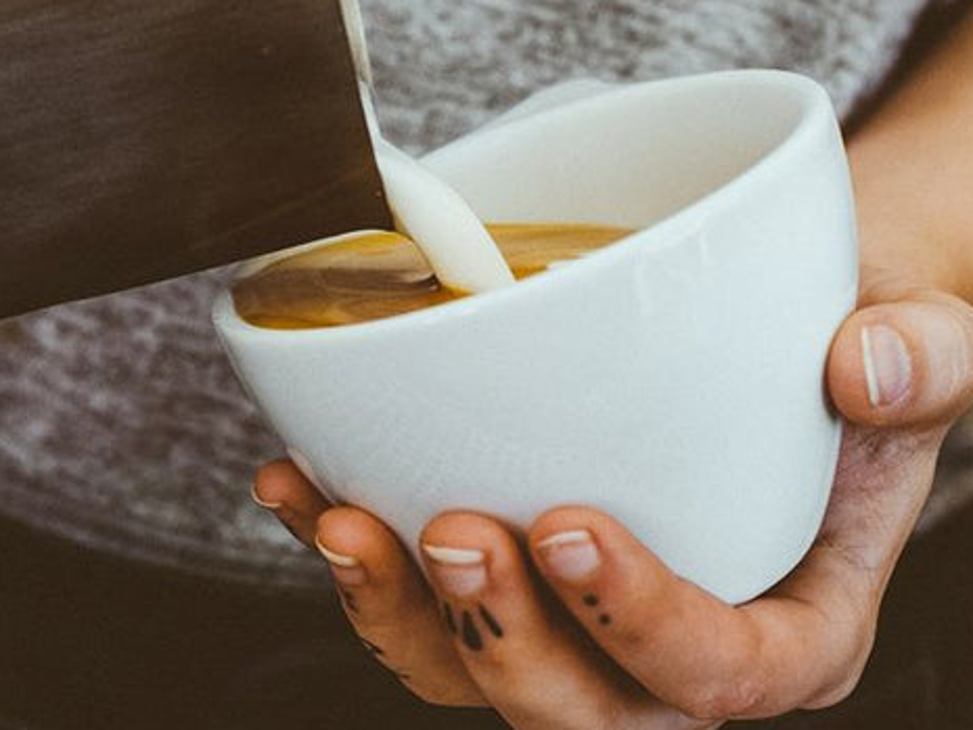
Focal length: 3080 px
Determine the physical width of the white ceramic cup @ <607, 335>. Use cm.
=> 9.3 cm
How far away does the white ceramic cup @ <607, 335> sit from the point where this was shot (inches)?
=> 18.1 in
